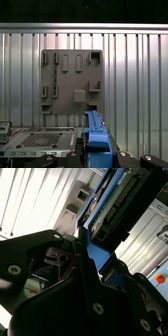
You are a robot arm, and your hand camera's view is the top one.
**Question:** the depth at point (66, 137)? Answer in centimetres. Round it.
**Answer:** 37 cm.

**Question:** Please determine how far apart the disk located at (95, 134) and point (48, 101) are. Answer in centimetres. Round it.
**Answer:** 35 cm.

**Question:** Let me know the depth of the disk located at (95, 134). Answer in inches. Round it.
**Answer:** 5 in.

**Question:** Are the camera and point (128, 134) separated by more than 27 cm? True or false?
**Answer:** True.

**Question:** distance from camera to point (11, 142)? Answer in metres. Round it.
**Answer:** 0.33 m.

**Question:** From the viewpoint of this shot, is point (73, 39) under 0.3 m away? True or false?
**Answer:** False.

